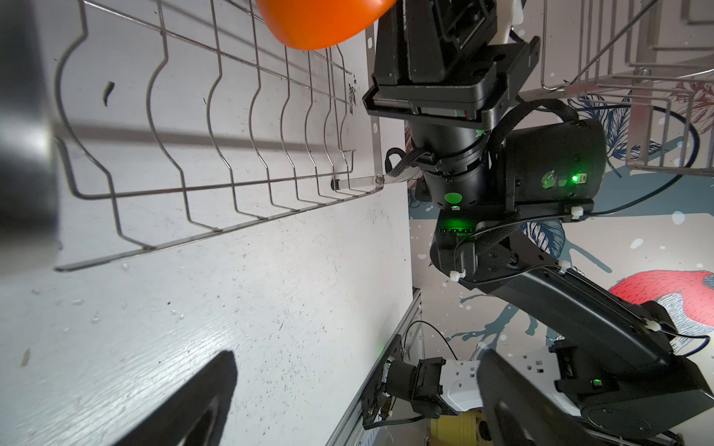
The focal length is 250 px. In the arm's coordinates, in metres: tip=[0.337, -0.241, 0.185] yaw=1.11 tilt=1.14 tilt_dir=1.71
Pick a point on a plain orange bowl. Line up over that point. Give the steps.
Plain orange bowl: at (308, 23)
Where the gripper would land: (139, 306)
Offset right in the image ~ 0.016 m
Offset up in the image ~ 0.153 m
Image right, in the arm's axes = (cos(yaw), sin(yaw)) = (cos(1.11), sin(1.11)) = (0.445, 0.896)
Image up, in the arm's axes = (-sin(yaw), cos(yaw)) = (-0.896, 0.445)
Move = offset right * image right + offset up * image up = 0.016 * (0.445, 0.896) + 0.153 * (-0.896, 0.445) = (-0.130, 0.082) m
Target = tip + move = (0.337, -0.241) + (-0.130, 0.082) = (0.207, -0.159) m
Length of the move = sqrt((-0.130)**2 + 0.082**2) = 0.154 m
Already lined up (within 0.02 m)? 0.154 >= 0.02, so no
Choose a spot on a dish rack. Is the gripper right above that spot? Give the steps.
Dish rack: at (244, 181)
Where the gripper would land: (139, 306)
Offset right in the image ~ 0.075 m
Offset up in the image ~ 0.095 m
Image right, in the arm's axes = (cos(yaw), sin(yaw)) = (cos(1.11), sin(1.11)) = (0.445, 0.896)
Image up, in the arm's axes = (-sin(yaw), cos(yaw)) = (-0.896, 0.445)
Move = offset right * image right + offset up * image up = 0.075 * (0.445, 0.896) + 0.095 * (-0.896, 0.445) = (-0.052, 0.109) m
Target = tip + move = (0.337, -0.241) + (-0.052, 0.109) = (0.285, -0.132) m
Length of the move = sqrt((-0.052)**2 + 0.109**2) = 0.121 m
Lined up (within 0.02 m)? 0.121 >= 0.02, so no
